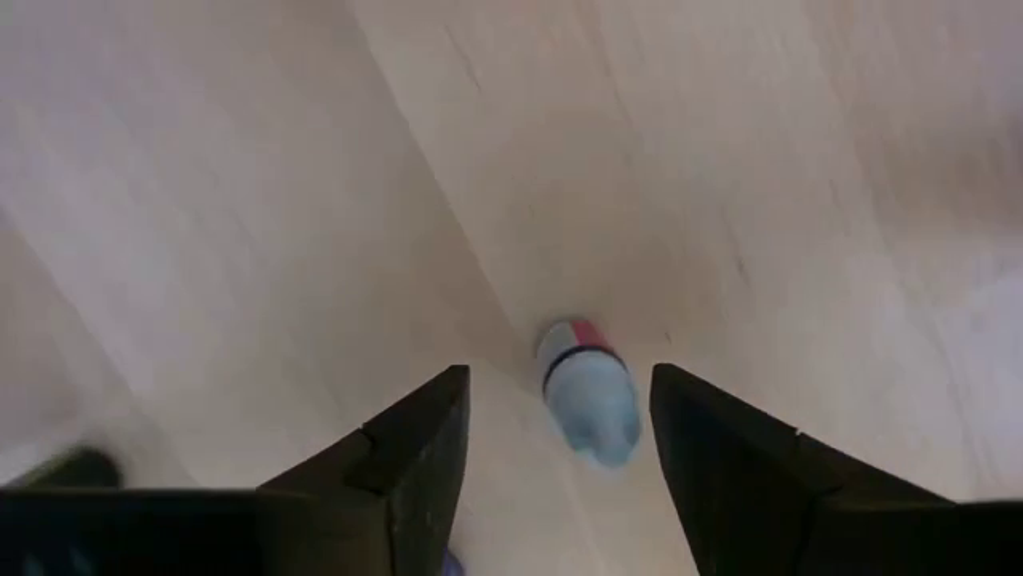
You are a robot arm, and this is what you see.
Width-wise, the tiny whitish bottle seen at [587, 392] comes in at 18 mm.
